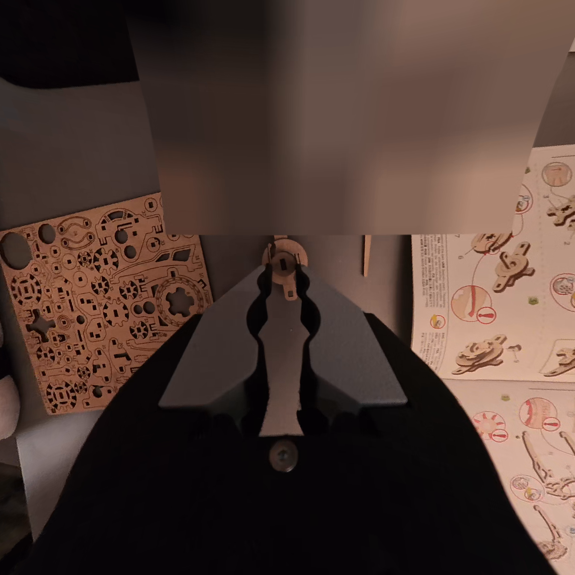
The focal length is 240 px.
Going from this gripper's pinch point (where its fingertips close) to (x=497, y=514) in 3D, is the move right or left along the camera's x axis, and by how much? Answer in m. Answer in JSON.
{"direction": "right", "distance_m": 0.041}

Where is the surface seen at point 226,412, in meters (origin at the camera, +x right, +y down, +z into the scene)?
(-0.017, 0.035, 0.067)

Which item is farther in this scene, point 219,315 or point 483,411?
point 483,411

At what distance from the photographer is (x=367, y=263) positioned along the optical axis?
0.164 m

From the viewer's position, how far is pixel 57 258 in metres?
0.197

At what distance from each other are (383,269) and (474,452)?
0.126m

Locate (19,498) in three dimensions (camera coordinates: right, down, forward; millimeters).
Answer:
(-1336, 1051, 1203)

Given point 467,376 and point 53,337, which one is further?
point 53,337

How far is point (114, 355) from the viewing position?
0.203m

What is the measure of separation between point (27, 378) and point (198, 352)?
26.1cm

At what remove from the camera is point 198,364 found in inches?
2.93

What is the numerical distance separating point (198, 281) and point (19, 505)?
1964mm

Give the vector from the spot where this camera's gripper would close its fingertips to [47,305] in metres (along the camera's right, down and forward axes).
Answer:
(-0.202, 0.028, 0.052)

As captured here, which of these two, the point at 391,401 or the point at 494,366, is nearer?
the point at 391,401

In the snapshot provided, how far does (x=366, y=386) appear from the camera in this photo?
68 mm

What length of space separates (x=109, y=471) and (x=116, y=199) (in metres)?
0.196

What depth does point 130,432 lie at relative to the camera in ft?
0.190

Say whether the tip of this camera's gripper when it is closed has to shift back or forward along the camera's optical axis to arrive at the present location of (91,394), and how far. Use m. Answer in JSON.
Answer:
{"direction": "forward", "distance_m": 0.058}

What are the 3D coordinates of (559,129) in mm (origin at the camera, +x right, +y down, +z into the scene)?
(160, -93, 142)

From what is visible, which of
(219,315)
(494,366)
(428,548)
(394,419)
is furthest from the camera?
(494,366)

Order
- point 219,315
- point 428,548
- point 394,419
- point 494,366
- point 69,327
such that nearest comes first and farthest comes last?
point 428,548, point 394,419, point 219,315, point 494,366, point 69,327

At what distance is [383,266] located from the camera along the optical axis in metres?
0.167

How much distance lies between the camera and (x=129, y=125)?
0.579 feet

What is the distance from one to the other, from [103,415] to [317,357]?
0.059m

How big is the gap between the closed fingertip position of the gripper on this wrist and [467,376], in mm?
145

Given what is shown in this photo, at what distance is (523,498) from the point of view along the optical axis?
0.173m

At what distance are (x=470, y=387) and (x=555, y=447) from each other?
0.069m
